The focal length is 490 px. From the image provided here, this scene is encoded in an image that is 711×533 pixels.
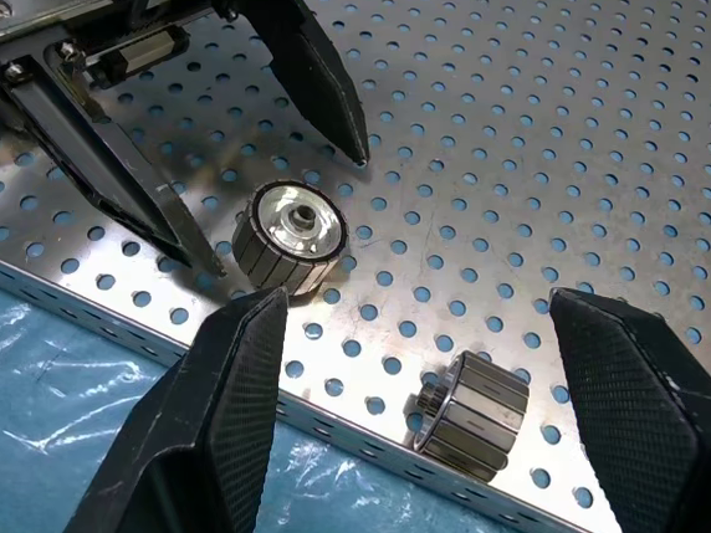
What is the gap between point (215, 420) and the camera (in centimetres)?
6.4

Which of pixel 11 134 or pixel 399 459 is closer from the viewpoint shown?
pixel 399 459

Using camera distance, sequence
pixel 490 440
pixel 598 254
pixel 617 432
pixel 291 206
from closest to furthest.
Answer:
pixel 617 432 → pixel 490 440 → pixel 291 206 → pixel 598 254

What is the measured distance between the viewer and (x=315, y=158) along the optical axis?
20.8 centimetres

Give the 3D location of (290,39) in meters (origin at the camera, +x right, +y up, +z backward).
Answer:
(-0.024, 0.082, -0.176)

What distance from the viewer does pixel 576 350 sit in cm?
9.4

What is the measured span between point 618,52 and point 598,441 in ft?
0.824

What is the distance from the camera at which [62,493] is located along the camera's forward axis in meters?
0.144

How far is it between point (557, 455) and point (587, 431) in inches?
3.50

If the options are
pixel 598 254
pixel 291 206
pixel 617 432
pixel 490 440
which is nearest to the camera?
pixel 617 432

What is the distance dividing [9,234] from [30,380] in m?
0.056

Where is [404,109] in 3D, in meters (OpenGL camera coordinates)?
(0.022, 0.072, -0.225)

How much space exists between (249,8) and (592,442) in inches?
6.84

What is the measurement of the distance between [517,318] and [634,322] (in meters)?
0.111

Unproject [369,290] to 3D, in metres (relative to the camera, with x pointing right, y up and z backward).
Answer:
(0.005, -0.009, -0.185)

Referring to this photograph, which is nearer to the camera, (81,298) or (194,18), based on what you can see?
(81,298)

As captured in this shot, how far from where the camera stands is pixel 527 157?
0.222 metres

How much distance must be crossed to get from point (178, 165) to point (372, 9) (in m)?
0.135

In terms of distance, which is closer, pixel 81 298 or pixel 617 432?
pixel 617 432

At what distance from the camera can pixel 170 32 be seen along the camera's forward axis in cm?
16.4

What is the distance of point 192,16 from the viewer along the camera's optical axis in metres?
0.171

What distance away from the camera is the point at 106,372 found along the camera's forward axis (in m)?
0.159

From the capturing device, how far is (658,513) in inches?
2.60
